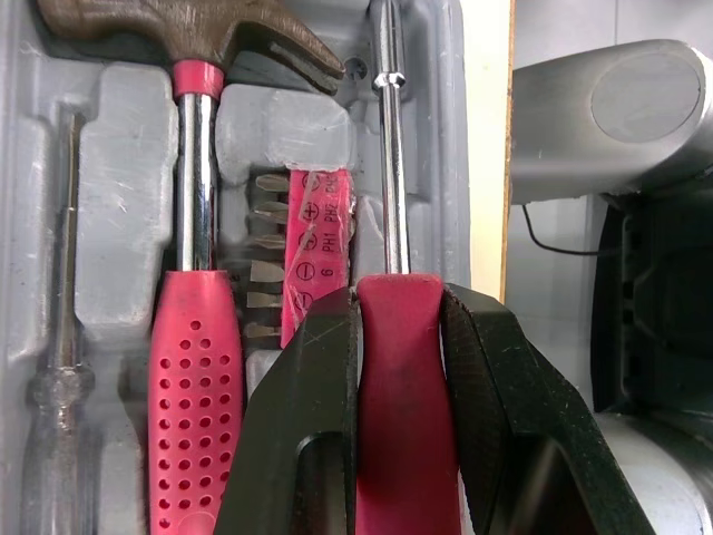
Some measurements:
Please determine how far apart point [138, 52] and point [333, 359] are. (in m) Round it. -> Around 0.10 m.
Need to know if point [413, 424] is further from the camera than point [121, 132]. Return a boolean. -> False
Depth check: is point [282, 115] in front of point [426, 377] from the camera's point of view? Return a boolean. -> False
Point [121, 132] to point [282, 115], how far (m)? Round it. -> Around 0.04 m.
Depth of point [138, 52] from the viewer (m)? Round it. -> Around 0.11 m.
